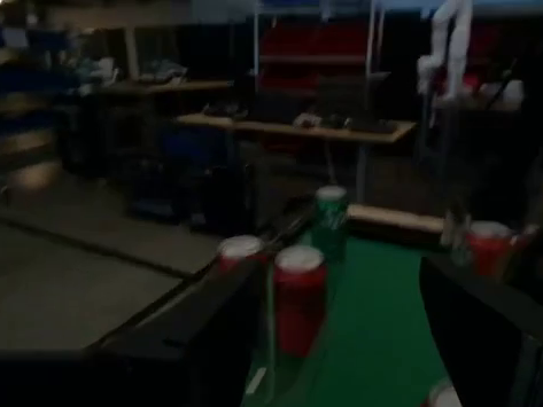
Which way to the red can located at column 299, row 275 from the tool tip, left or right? Left, that's it.
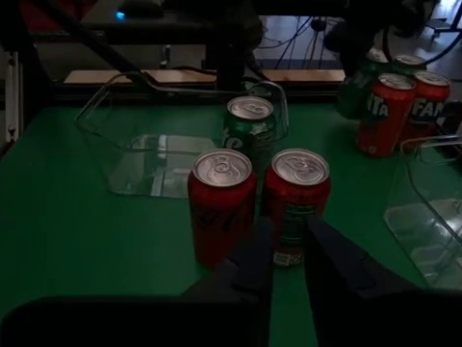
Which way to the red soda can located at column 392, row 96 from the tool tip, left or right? Right, that's it.
